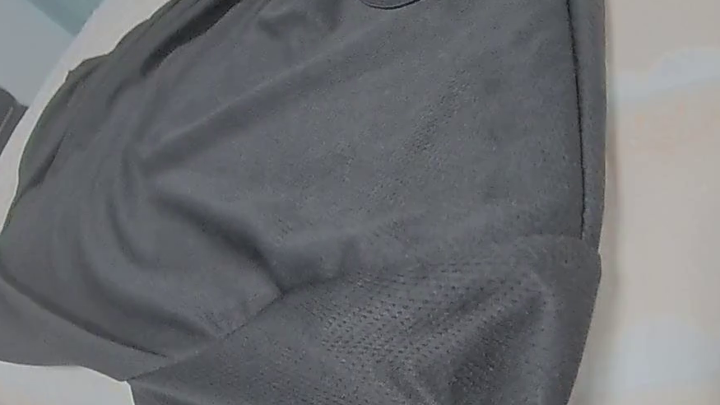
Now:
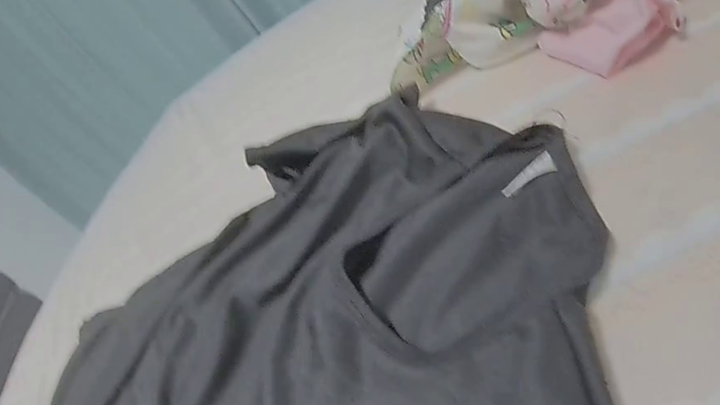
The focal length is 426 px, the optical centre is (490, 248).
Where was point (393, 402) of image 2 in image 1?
[366, 42]
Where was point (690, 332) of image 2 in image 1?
out of view
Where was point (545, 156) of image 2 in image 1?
out of view
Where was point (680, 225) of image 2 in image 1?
out of view
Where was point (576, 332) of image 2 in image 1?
out of view
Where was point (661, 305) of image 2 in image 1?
out of view
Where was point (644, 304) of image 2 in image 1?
out of view
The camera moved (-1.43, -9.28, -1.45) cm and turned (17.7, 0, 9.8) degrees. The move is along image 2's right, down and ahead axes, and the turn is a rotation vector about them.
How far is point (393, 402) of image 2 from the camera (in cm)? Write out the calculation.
Same point in image 1: (366, 42)
Lens distortion: too large to triangulate
Estimated depth ≈ 18.8 cm
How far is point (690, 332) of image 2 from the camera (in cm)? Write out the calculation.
Same point in image 1: out of view, so can't triangulate
Estimated depth ≈ 15.9 cm
